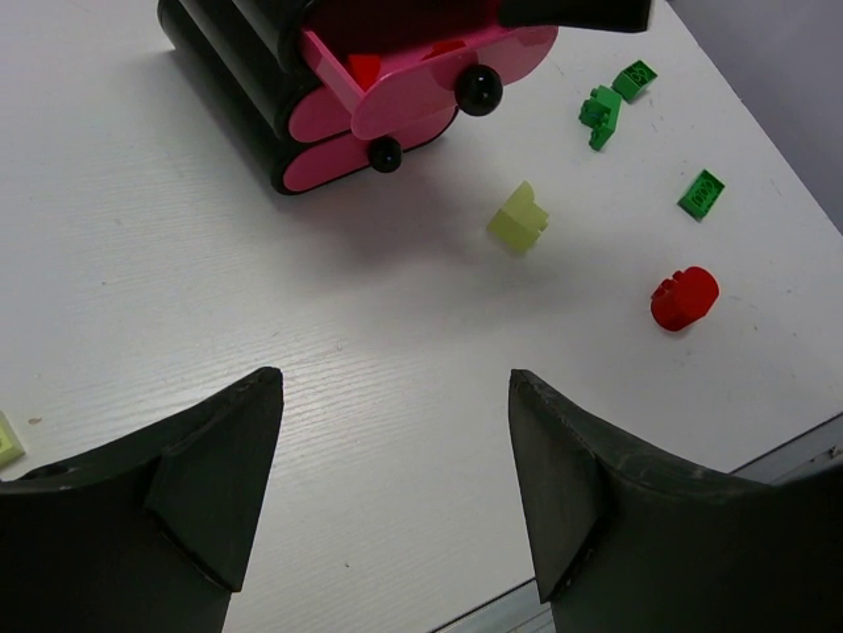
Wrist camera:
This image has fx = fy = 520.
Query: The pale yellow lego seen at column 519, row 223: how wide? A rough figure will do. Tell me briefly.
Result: The true width of the pale yellow lego seen at column 519, row 223 is 4cm.
